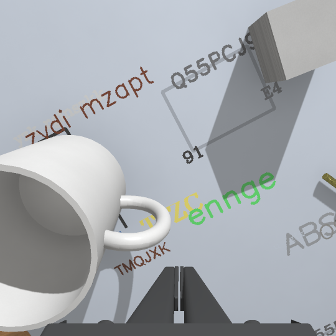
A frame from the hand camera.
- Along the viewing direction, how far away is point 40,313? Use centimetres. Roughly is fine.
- It's 17 cm away.
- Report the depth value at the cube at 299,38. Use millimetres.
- Depth: 188 mm.
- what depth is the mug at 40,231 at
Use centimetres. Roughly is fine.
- Roughly 25 cm.
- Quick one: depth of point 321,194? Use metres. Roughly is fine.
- Maybe 0.26 m.
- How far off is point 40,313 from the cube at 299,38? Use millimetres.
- Close to 219 mm.
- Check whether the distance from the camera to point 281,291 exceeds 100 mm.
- yes
